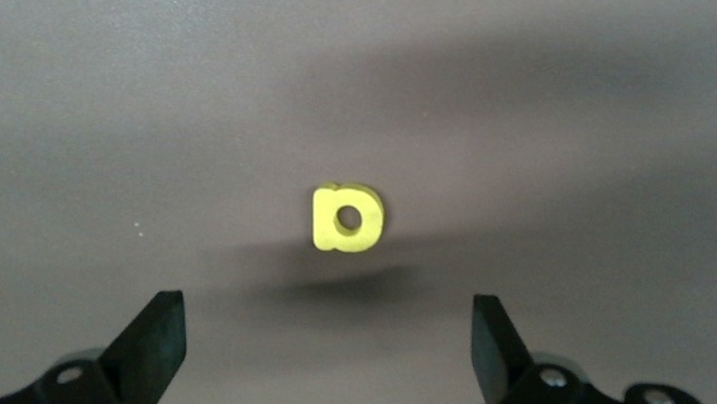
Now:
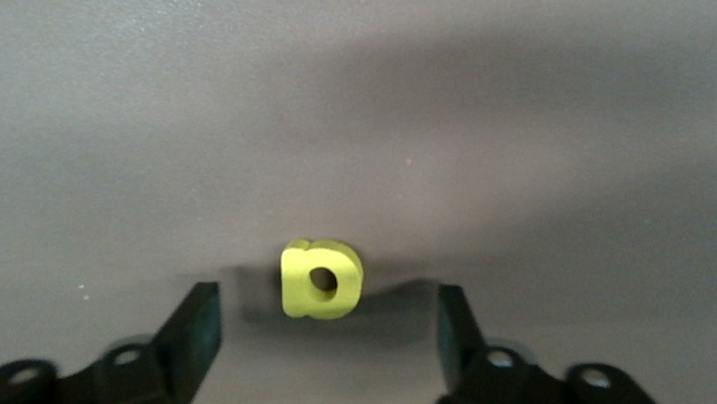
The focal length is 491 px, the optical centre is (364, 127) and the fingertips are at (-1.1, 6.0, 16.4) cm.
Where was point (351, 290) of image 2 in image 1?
[373, 225]
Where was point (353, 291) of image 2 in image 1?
[375, 227]
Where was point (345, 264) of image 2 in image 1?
[369, 203]
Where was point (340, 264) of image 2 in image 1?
[365, 203]
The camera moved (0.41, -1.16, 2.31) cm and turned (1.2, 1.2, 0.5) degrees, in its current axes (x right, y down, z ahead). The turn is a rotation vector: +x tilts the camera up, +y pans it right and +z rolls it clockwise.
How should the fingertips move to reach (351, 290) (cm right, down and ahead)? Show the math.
In image 1: (373, 225)
Lens distortion: small
Without the rotation = (373, 225) rotated by (-1.2, -1.2, -0.5) degrees = (364, 236)
Parallax in y = 236 - 290 = -54 px
Pixels from centre = 236 - 127 = 109 px
Depth = (focal length · move down - pixels from centre · move ahead) / parallax = (491 · (-1.16) - 109 · 2.31) / (-54) = (-569.56 - 251.79) / (-54) = -821.35 / (-54) = 15.2 cm
Right of the camera = (x - centre x) · depth / focal length = (351 - 364) · 15.2 / 491 = -0.4 cm
Down from the camera = (y - centre y) · depth / focal length = (290 - 127) · 15.2 / 491 = 5.0 cm
From the fingertips = (right, down, depth) - fingertips = (-0.4, 5.0, 15.2) - (-1.1, 6.0, 16.4) = (0.7, -1.0, -1.2) cm
Between the fingers? maybe
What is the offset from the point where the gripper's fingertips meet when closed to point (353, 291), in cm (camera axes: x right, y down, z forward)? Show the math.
In image 1: (375, 227)
Lens distortion: small
Without the rotation = (375, 227) rotated by (-1.2, -1.2, -0.5) degrees = (366, 238)
Parallax in y = 238 - 291 = -53 px
Pixels from centre = 238 - 127 = 111 px
Depth = (focal length · move down - pixels from centre · move ahead) / parallax = (491 · (-1.16) - 111 · 2.31) / (-53) = (-569.56 - 256.41) / (-53) = -825.97 / (-53) = 15.6 cm
Right of the camera = (x - centre x) · depth / focal length = (353 - 364) · 15.6 / 491 = -0.3 cm
Down from the camera = (y - centre y) · depth / focal length = (291 - 127) · 15.6 / 491 = 5.2 cm
From the fingertips = (right, down, depth) - fingertips = (-0.3, 5.2, 15.6) - (-1.1, 6.0, 16.4) = (0.8, -0.8, -0.8) cm
Between the fingers? yes
